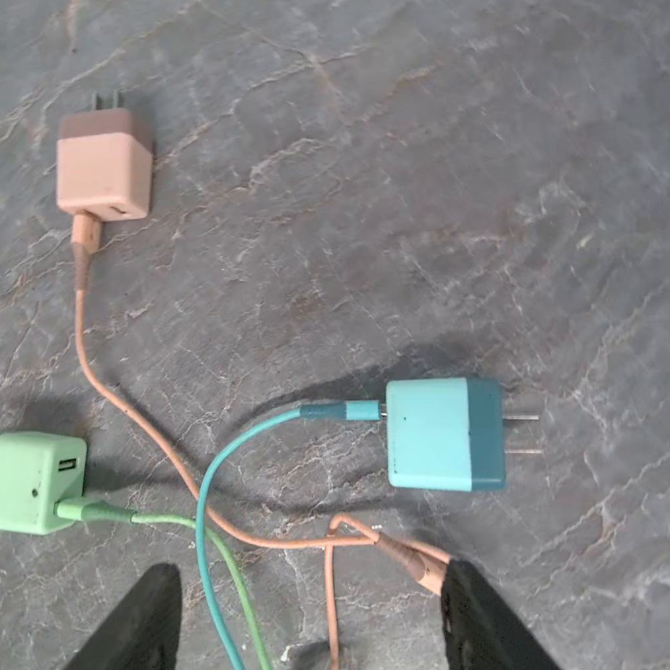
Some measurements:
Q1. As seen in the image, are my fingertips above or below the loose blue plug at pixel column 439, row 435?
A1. Below.

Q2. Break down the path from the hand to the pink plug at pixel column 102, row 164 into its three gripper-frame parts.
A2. 10.1 cm left, 6.2 cm up, 17.1 cm forward.

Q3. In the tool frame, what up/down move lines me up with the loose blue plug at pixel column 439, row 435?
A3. 2.2 cm down.

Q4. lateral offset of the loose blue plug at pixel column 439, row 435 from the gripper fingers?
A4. 5.1 cm right.

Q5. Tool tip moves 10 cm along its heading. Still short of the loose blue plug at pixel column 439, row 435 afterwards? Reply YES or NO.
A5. NO.

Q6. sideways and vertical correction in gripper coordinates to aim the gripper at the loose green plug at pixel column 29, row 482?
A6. 12.9 cm left, 5.9 cm down.

